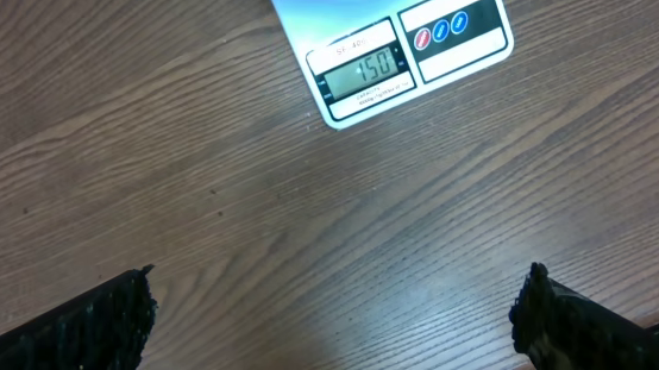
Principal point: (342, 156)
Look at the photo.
1. Roughly where is the display relative to the camera, in inches? Use x right, y up, z backward for the axes and give x, y, z.
(0.7, 2.5, -11.4)
